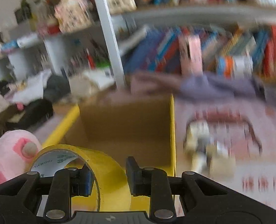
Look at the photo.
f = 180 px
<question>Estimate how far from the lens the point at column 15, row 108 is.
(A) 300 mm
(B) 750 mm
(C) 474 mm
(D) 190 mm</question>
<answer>(B)</answer>
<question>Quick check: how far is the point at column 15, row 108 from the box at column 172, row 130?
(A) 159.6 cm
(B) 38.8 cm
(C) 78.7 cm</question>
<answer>(C)</answer>
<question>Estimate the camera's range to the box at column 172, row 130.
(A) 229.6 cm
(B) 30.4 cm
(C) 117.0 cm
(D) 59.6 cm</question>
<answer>(B)</answer>
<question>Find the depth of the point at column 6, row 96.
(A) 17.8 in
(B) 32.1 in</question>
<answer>(B)</answer>
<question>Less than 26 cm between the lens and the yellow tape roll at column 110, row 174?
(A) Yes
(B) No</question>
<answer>(A)</answer>
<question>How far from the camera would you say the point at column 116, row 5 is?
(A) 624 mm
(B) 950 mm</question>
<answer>(A)</answer>
